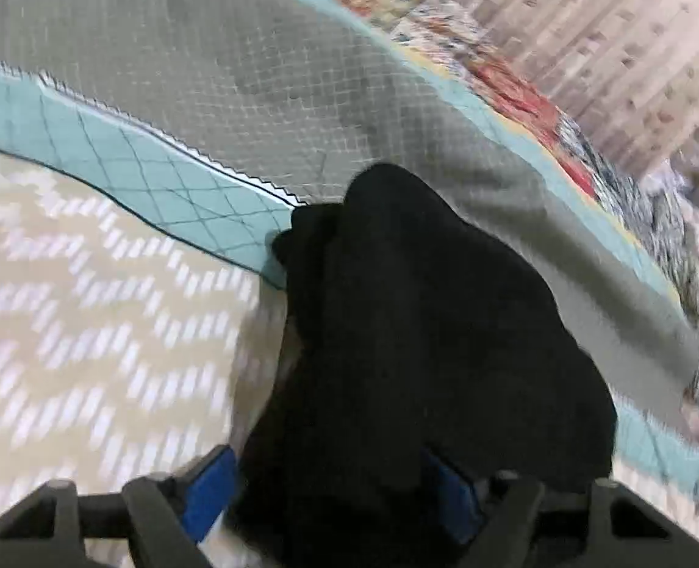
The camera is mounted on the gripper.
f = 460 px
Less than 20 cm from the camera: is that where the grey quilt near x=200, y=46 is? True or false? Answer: false
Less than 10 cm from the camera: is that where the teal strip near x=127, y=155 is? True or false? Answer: false
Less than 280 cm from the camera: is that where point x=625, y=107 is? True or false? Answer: true
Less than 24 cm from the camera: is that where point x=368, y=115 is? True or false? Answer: false
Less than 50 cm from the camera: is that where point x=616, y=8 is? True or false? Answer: false
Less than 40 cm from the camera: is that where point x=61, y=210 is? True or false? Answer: true
